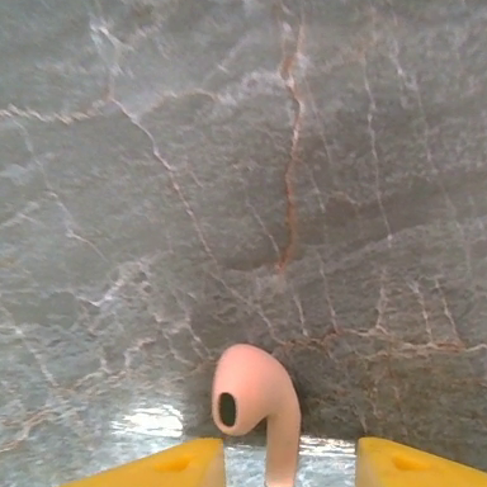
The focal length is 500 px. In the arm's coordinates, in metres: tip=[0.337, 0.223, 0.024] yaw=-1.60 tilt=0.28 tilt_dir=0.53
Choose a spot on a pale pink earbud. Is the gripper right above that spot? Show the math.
Pale pink earbud: pixel (254, 391)
Going straight down, the gripper lands at: (294, 445)
Gap right in the picture ≈ -0.005 m
Gap up in the picture ≈ 0.015 m
Picture right, in the arm's axes = (cos(yaw), sin(yaw)) = (cos(-1.60), sin(-1.60)) = (-0.029, -1.000)
Picture up, in the arm's axes = (-sin(yaw), cos(yaw)) = (1.000, -0.029)
Move = gap right · picture right + gap up · picture up = -0.005 · (-0.029, -1.000) + 0.015 · (1.000, -0.029) = (0.015, 0.005) m
Goal = tip + move = (0.337, 0.223) + (0.015, 0.005) = (0.352, 0.228) m
Distance to move = √(0.015² + 0.005²) = 0.016 m
Lined up (within 0.02 m)? 0.016 < 0.02, so yes
